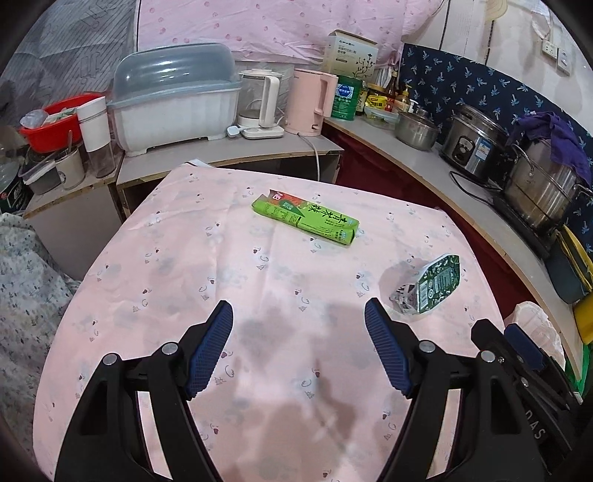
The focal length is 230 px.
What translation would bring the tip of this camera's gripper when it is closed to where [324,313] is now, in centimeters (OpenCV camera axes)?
(3.2, 5.0, 12.4)

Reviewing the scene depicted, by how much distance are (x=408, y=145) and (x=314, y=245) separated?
0.675 m

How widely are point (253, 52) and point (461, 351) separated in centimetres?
101.4

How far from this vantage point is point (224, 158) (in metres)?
0.544

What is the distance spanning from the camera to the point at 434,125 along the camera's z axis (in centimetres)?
68.4

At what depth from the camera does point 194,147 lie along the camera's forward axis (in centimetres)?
57.1

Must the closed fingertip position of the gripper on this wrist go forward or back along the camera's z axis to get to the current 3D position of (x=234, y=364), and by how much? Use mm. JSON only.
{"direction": "forward", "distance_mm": 67}

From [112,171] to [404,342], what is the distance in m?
0.670

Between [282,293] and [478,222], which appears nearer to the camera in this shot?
[282,293]

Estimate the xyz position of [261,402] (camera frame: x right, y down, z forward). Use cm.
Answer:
(-3.4, 15.2, 17.4)

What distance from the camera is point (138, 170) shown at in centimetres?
45.9

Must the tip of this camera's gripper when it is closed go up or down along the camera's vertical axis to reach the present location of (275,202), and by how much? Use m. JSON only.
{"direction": "up", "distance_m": 0.097}

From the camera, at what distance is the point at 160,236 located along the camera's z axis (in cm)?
30.2

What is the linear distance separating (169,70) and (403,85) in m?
1.058

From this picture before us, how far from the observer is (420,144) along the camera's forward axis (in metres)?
0.721

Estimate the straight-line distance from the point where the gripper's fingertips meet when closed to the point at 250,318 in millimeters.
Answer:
129

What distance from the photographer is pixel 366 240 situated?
1.174 ft

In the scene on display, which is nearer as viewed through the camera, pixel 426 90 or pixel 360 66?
pixel 360 66

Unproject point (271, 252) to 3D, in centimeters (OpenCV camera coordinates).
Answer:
(-3.6, 1.7, 31.2)

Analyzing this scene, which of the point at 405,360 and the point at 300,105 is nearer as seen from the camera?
the point at 405,360

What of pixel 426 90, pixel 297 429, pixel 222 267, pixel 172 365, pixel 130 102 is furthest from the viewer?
pixel 426 90

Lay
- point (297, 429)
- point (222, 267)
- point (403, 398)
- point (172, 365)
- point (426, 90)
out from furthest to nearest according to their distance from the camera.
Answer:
1. point (426, 90)
2. point (222, 267)
3. point (403, 398)
4. point (297, 429)
5. point (172, 365)

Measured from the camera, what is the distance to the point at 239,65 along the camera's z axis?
2.103 feet

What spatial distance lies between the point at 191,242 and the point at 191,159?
1.078ft

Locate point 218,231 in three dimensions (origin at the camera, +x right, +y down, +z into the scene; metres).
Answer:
(-0.118, -0.013, 0.326)

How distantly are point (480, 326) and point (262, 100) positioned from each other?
2.418 feet

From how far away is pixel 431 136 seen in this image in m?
0.696
